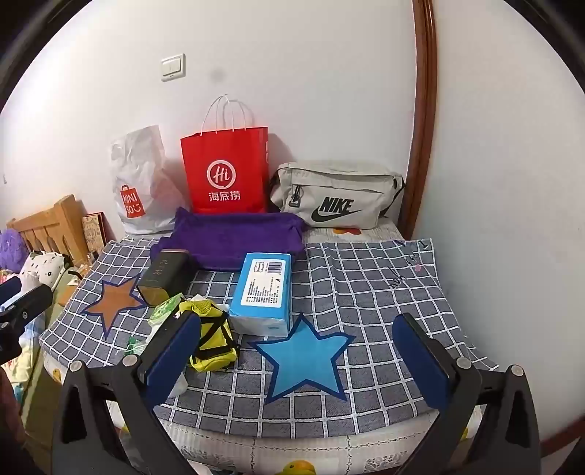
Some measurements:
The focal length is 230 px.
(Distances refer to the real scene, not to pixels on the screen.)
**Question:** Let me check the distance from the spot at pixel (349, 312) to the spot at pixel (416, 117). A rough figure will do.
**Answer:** About 65cm.

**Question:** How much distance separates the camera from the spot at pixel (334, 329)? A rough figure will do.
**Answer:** About 35cm.

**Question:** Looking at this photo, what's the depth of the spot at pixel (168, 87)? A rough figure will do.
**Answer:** About 49cm.

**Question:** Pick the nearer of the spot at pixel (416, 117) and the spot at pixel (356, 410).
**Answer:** The spot at pixel (356, 410).

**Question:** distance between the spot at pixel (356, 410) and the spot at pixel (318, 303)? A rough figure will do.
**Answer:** About 21cm.

